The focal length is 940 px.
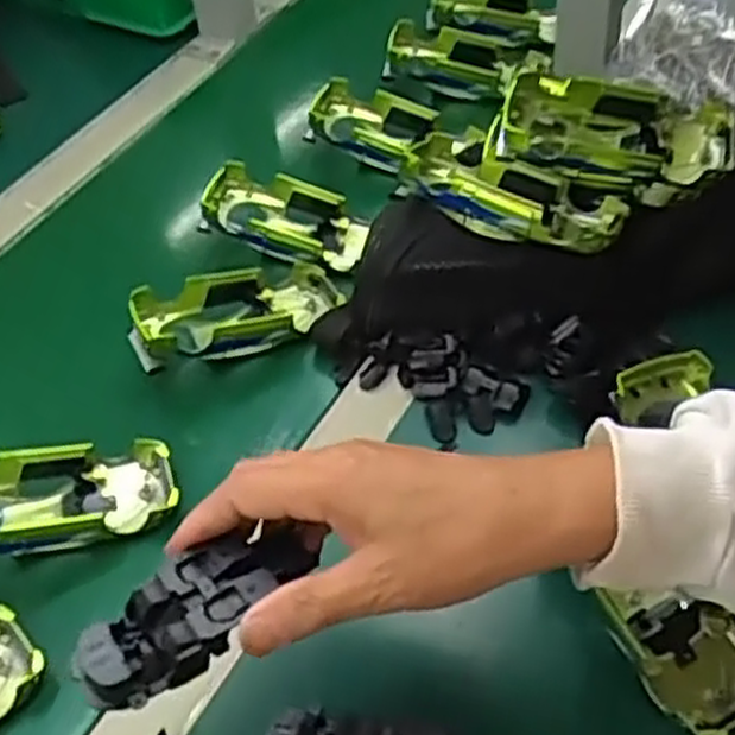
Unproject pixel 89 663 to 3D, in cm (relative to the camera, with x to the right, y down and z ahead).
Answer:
(-10.7, 11.4, 36.3)

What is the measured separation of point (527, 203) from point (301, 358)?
177mm

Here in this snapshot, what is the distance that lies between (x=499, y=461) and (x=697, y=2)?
0.467 m

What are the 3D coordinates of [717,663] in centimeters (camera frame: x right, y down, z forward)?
(15.8, 13.4, 43.1)

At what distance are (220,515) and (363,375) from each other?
212 mm

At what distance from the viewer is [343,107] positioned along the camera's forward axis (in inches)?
29.13

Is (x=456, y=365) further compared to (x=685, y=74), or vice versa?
(x=685, y=74)

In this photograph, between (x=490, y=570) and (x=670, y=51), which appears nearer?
(x=490, y=570)

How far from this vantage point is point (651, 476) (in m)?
0.351

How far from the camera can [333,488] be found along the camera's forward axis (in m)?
0.356

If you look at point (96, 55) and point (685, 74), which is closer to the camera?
point (685, 74)

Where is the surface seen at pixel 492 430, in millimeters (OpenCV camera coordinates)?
(71, 36, 540)

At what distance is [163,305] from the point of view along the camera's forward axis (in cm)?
60.0

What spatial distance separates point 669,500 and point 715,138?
29.5 centimetres

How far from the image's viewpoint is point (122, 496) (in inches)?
21.00

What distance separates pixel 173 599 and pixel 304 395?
0.244 meters

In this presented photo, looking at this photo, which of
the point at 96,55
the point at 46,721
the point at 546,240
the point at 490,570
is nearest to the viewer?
the point at 490,570

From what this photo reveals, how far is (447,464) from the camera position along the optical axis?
36.3 cm

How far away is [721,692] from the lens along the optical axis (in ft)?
1.389

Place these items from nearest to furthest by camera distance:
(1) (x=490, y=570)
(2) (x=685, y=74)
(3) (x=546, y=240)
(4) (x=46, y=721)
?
(1) (x=490, y=570)
(4) (x=46, y=721)
(3) (x=546, y=240)
(2) (x=685, y=74)

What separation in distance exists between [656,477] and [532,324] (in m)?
0.217

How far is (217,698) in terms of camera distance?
0.446m

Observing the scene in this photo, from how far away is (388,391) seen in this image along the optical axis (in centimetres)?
56.5
